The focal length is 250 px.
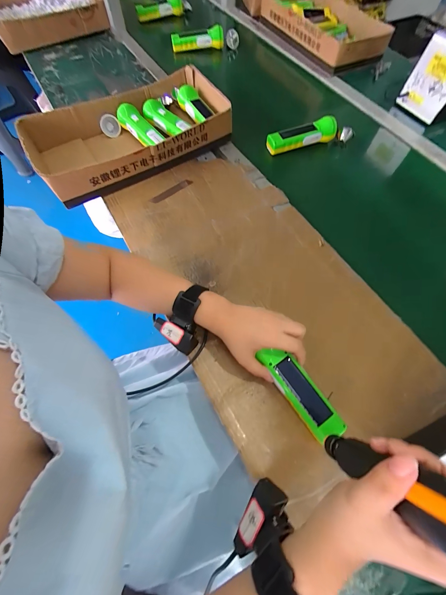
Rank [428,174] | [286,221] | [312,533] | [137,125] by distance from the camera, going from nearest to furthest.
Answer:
[312,533]
[286,221]
[137,125]
[428,174]

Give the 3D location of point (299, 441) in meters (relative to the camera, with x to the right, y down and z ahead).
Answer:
(0.106, 0.200, 0.340)

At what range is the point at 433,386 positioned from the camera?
0.37m

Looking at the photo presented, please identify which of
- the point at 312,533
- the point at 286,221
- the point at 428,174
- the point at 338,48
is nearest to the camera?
the point at 312,533

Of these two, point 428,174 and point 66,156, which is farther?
point 428,174

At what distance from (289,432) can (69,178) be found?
0.57 m

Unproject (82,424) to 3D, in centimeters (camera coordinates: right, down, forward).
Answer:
(-11.6, 10.5, 20.3)

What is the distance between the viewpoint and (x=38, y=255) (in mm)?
262

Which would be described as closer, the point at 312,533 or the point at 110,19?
the point at 312,533

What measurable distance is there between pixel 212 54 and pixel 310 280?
2.878 feet

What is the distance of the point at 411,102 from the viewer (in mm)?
665

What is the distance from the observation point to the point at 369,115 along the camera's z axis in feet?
2.36

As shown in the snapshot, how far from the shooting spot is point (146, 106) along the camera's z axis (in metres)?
0.58

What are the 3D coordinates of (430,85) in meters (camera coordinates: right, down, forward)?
(0.521, -0.534, 0.618)

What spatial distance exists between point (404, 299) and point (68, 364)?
97.6 cm

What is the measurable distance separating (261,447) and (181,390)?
15.7cm

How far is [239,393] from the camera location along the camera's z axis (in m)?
0.36

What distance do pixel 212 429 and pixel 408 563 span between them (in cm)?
31.7

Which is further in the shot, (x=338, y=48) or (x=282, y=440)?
(x=338, y=48)

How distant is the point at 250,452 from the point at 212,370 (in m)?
0.12

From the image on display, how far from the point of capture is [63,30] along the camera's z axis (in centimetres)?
75.9

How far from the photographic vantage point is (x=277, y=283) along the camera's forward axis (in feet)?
1.53

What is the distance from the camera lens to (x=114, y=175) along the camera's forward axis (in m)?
0.49
